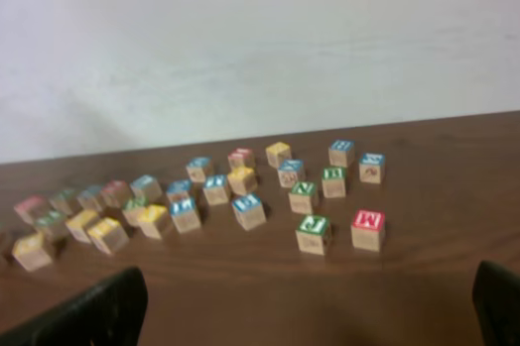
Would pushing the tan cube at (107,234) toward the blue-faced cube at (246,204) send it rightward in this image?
yes
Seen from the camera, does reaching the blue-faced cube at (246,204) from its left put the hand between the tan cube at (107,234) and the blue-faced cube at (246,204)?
yes
